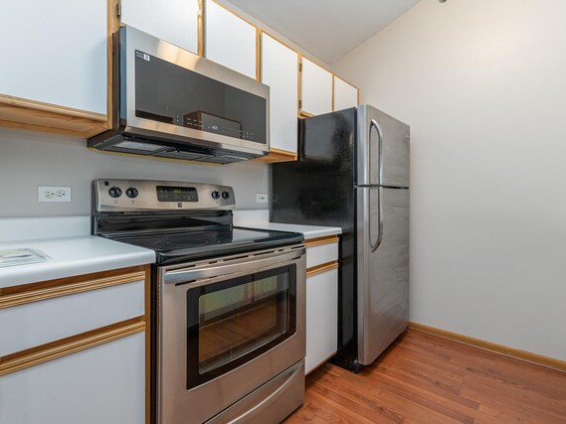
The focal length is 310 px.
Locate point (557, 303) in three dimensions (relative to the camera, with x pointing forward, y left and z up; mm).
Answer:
(2005, -1779, -593)

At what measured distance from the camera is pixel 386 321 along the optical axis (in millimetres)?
2127

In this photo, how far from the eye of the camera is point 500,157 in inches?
85.8

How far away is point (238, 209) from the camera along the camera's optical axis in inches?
86.0

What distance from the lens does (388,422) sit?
4.95 feet

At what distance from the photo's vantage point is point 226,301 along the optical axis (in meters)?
1.27

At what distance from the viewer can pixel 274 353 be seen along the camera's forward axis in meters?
1.46

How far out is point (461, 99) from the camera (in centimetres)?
235

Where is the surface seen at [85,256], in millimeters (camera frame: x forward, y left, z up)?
(960, 610, -138)

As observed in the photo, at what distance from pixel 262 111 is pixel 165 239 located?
0.87 meters

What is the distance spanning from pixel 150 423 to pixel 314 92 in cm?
213

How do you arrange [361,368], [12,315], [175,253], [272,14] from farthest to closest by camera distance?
[272,14], [361,368], [175,253], [12,315]

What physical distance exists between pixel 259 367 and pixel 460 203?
6.24 ft

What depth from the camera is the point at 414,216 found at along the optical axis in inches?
101

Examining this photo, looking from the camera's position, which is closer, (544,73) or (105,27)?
(105,27)

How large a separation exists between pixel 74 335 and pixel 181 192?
3.15 ft

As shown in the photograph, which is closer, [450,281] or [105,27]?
[105,27]

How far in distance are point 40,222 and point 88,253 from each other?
0.50 meters

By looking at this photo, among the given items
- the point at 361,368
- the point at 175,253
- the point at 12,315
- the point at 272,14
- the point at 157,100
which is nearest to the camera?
the point at 12,315

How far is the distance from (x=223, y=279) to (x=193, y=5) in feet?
4.28

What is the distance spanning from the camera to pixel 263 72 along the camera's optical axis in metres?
1.87

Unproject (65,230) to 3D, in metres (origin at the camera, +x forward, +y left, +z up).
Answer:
(1.39, 0.97, -0.08)

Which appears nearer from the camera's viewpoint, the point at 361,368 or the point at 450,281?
the point at 361,368
